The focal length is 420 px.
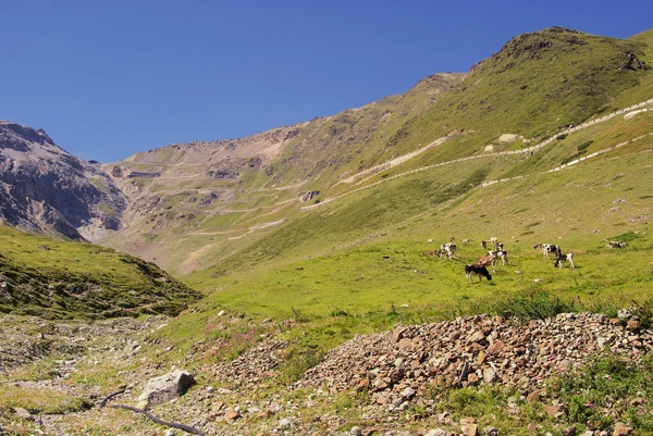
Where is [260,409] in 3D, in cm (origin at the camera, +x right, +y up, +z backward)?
(-275, -800, -1764)

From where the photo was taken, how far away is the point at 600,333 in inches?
558

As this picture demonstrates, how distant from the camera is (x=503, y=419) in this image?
512 inches

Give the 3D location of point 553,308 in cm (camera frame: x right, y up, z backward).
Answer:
(877, -349, -1633)

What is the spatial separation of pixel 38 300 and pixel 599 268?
210ft

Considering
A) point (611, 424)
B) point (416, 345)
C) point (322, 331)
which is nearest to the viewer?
point (611, 424)

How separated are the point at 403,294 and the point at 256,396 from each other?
18832mm

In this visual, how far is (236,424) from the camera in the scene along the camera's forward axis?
16.6 m

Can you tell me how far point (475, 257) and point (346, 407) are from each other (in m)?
39.1

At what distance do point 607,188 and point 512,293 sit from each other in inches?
1809

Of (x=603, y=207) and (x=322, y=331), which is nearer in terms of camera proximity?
(x=322, y=331)

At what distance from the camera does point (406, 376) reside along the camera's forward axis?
1645 centimetres

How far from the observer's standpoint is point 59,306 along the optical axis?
187 feet

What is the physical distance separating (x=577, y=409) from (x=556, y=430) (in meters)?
0.88

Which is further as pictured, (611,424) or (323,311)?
(323,311)

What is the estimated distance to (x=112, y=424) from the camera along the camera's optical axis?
60.7 feet

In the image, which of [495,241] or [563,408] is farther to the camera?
[495,241]

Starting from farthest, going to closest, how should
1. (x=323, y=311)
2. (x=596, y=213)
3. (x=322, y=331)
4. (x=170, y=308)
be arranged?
(x=170, y=308) → (x=596, y=213) → (x=323, y=311) → (x=322, y=331)

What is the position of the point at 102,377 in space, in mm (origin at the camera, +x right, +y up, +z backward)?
(-15170, -10851, -28641)

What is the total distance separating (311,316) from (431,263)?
24100mm

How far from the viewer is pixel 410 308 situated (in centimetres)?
2769

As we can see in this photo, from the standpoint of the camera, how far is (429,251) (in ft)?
179

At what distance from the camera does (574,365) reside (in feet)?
44.3
